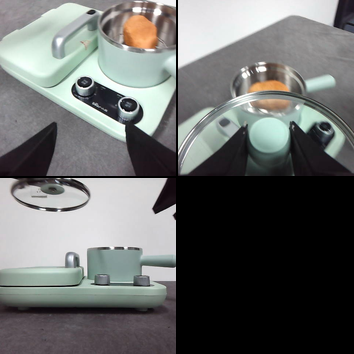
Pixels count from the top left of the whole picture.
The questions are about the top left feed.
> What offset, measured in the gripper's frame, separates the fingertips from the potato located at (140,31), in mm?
right: 83, up: 60, forward: 188
